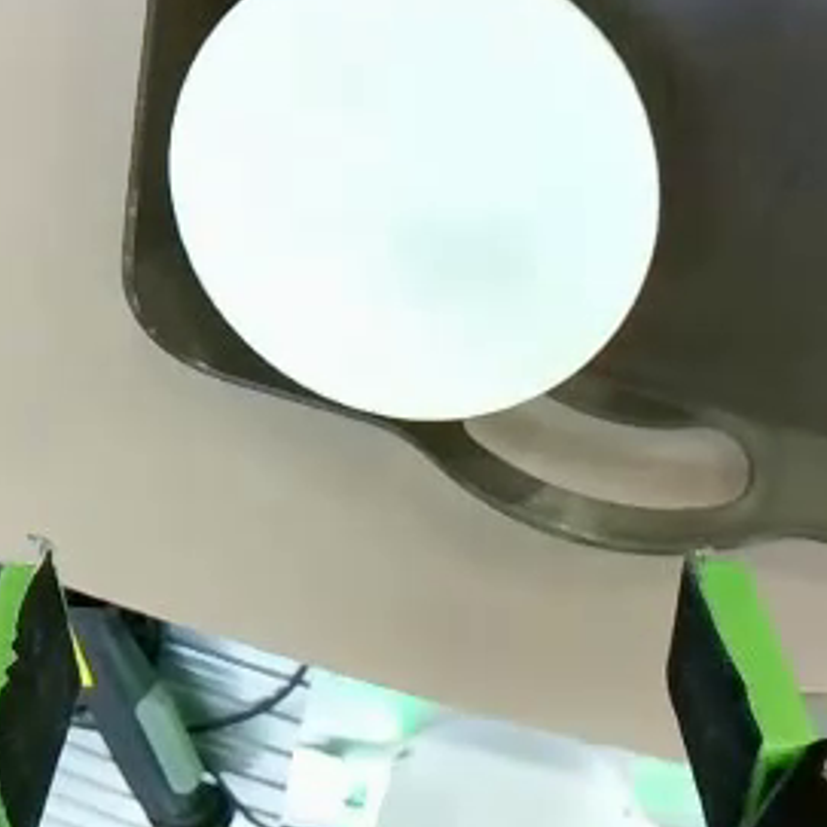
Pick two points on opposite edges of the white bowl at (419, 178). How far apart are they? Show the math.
True span ~ 11.2 cm
Edges: (172, 181), (657, 181)
Span in the image = 657 - 172 = 485 px
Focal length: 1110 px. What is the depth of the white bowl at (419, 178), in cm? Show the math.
Distance = focal length * true span / span in the image = 1110 * 11.2 / 485 = 25.6 cm
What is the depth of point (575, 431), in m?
0.313
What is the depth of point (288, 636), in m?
0.382
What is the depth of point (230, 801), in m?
0.598
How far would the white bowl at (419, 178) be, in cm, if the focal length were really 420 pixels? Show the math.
Distance = focal length * true span / span in the image = 420 * 11.2 / 485 = 9.7 cm
